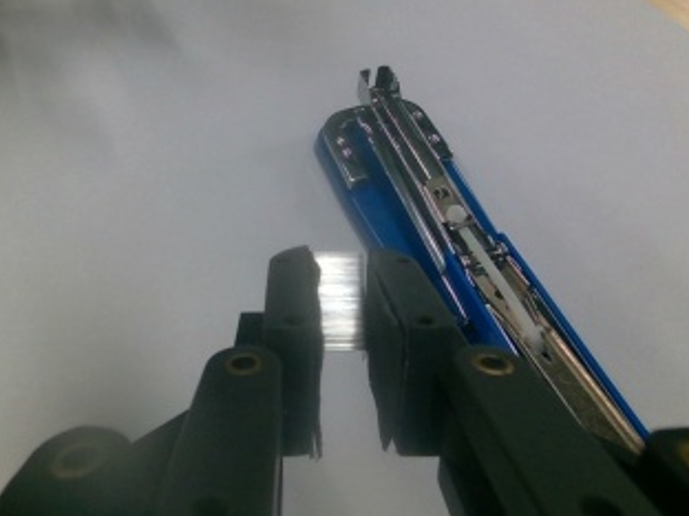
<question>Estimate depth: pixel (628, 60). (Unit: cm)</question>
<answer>29.9</answer>
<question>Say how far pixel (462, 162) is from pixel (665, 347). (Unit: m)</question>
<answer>0.117</answer>
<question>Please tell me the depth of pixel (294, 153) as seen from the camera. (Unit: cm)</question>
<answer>24.7</answer>
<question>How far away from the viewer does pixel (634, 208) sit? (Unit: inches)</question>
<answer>9.4</answer>
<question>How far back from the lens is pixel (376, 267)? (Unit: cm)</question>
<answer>9.7</answer>
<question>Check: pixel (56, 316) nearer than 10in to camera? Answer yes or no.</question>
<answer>Yes</answer>
